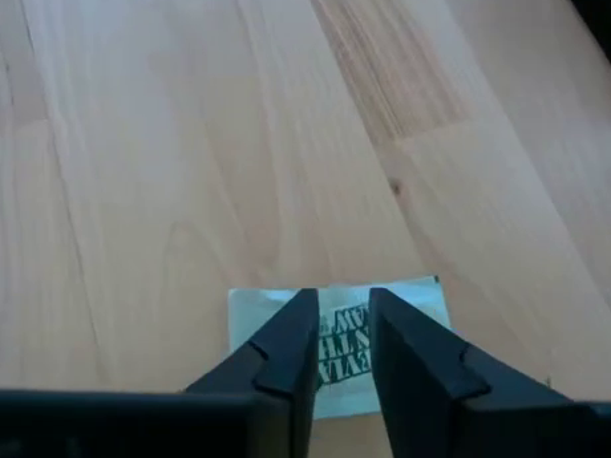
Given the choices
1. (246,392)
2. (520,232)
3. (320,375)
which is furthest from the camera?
(520,232)

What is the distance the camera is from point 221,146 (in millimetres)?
131

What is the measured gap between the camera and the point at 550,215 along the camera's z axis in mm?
131

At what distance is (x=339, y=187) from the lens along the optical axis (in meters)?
0.130

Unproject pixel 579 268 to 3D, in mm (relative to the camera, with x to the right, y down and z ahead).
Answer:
(80, 12, 128)

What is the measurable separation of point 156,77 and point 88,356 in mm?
87

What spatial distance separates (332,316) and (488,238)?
0.173 ft

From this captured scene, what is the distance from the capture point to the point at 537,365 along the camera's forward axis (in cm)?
11.9

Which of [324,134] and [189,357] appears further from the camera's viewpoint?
[324,134]

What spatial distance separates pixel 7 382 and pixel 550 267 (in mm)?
154

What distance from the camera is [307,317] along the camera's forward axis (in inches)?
3.39

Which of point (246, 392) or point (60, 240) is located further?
point (60, 240)

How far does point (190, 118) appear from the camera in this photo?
133 mm

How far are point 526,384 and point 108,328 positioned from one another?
10.0cm

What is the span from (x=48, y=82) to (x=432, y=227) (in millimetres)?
128

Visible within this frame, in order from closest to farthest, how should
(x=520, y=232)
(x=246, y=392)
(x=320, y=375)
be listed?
(x=246, y=392)
(x=320, y=375)
(x=520, y=232)

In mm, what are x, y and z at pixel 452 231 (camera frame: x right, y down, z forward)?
(43, 1, 128)

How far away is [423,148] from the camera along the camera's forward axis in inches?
5.31

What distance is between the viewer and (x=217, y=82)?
0.450ft

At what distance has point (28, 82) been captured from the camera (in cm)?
13.3

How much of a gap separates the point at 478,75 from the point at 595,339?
88 mm

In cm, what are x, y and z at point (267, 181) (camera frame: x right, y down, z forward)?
(-1.1, -1.4, 12.9)

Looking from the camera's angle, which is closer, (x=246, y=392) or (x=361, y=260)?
(x=246, y=392)
